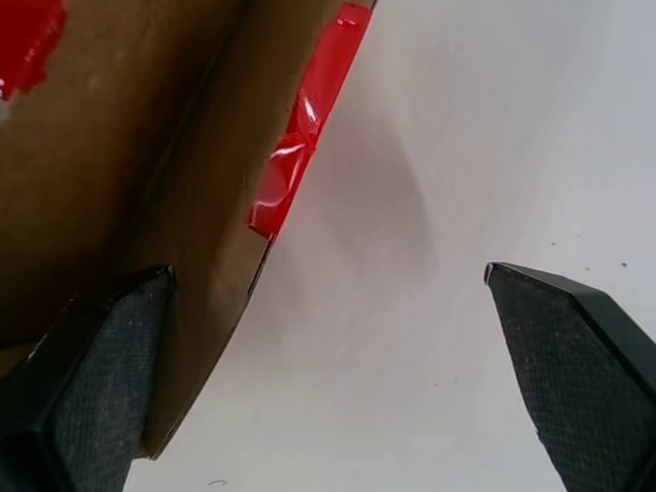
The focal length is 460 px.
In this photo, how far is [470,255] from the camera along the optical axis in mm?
139

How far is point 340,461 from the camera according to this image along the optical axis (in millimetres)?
134

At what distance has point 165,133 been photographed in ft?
0.374

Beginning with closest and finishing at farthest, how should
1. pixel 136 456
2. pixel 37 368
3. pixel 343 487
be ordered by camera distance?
pixel 37 368, pixel 136 456, pixel 343 487

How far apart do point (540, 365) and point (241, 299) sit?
5.6cm

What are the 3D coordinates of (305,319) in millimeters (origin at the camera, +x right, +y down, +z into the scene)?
(-7, 22, 137)

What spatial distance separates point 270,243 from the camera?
79 mm

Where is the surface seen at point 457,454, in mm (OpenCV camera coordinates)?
(37, 59, 131)

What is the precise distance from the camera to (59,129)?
0.243ft

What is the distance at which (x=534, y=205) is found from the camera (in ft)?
0.461

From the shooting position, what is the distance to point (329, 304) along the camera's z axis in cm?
13.7

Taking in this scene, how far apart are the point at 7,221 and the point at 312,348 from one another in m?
0.087

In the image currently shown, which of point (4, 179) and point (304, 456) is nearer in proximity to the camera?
point (4, 179)

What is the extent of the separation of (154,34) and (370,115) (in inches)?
2.79

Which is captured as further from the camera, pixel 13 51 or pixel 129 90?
pixel 129 90

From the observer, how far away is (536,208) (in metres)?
0.140

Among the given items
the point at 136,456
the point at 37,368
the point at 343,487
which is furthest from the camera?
the point at 343,487

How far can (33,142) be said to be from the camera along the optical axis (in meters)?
0.069

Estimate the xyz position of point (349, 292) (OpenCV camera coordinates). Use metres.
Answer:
(0.006, 0.014, 0.138)

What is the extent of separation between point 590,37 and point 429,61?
51 mm

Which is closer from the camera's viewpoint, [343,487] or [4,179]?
[4,179]

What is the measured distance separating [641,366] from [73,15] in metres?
0.097

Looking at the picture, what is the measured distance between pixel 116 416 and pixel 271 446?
0.237 feet
